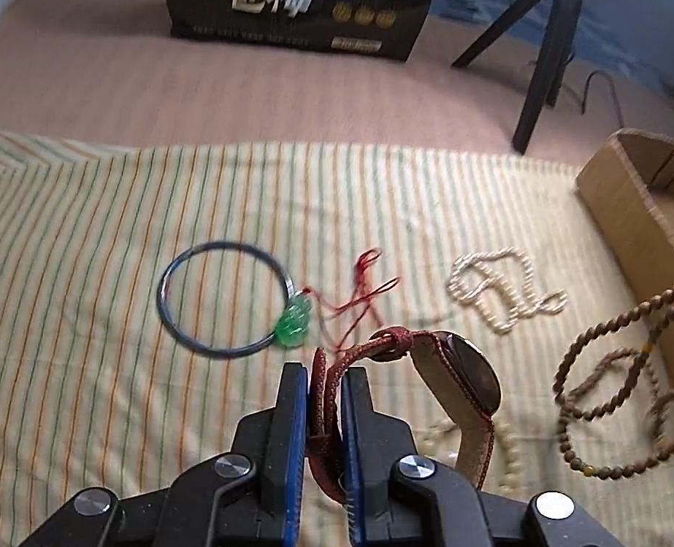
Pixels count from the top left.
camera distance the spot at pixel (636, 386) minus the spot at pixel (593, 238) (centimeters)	-6.8
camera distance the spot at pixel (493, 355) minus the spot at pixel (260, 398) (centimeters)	3.6
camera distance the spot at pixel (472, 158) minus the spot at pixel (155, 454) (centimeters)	15.1
